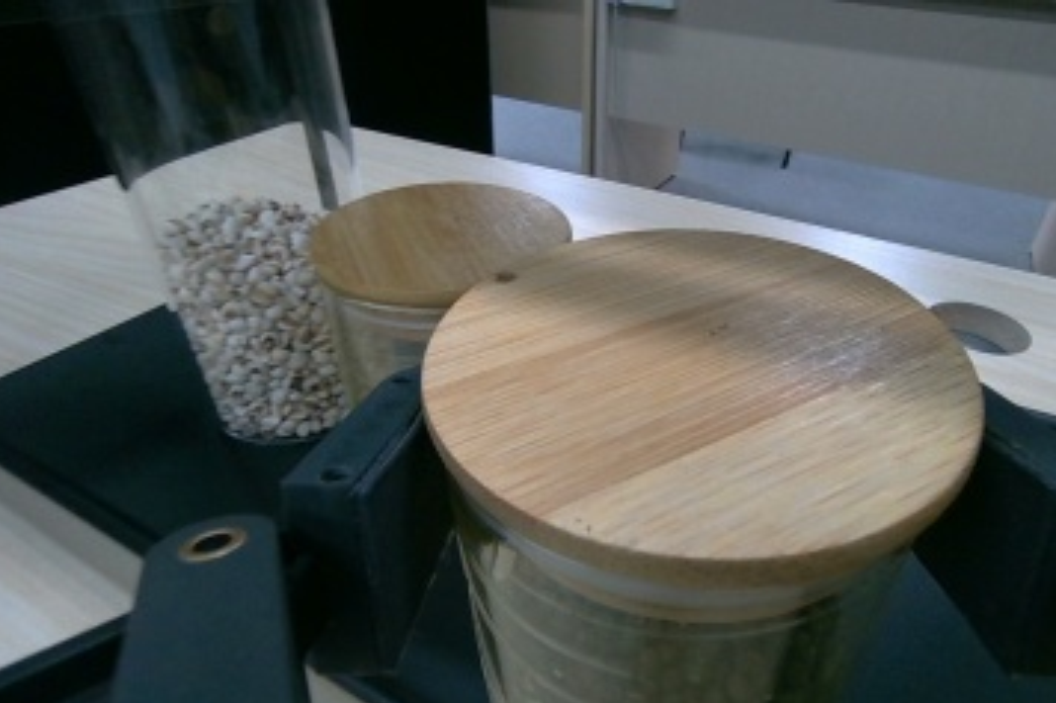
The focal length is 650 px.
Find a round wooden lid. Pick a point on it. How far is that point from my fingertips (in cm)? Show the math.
Where the fingertips would meet: pixel (667, 393), depth: about 11.2 cm
Round wooden lid: pixel (701, 393), depth: about 7.4 cm
Ahead = object depth - fingertip depth = 7.4 - 11.2 = -3.8 cm
Right of the fingertips: about 0.1 cm
Down from the fingertips: about -0.2 cm
Distance = sqrt(ahead^2 + right^2 + down^2) = sqrt((-3.8)^2 + 0.1^2 + (-0.2)^2) = 3.8 cm
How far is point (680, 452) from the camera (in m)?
0.07
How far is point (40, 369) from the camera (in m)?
0.27
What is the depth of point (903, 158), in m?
1.56
